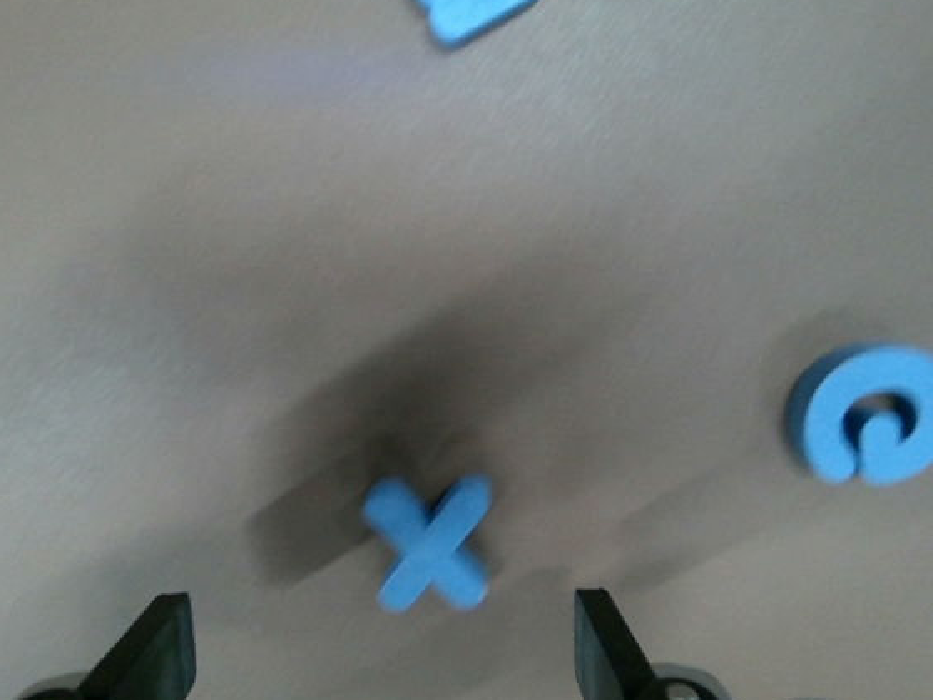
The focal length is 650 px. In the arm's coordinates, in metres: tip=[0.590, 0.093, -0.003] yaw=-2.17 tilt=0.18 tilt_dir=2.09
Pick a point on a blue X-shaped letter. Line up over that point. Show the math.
Blue X-shaped letter: pixel (437, 562)
Where the gripper would land: (385, 600)
Offset right in the picture ≈ 0.014 m
Offset up in the picture ≈ 0.015 m
Picture right, in the arm's axes = (cos(yaw), sin(yaw)) = (cos(-2.17), sin(-2.17)) = (-0.564, -0.826)
Picture up, in the arm's axes = (-sin(yaw), cos(yaw)) = (0.826, -0.564)
Move = offset right × picture right + offset up × picture up = 0.014 × (-0.564, -0.826) + 0.015 × (0.826, -0.564) = (0.004, -0.020) m
Target = tip + move = (0.590, 0.093) + (0.004, -0.020) = (0.594, 0.073) m
Distance to move = √(0.004² + (-0.020)²) = 0.02040 m
Already lined up (within 0.02 m)? 0.02040 ≥ 0.02, so no
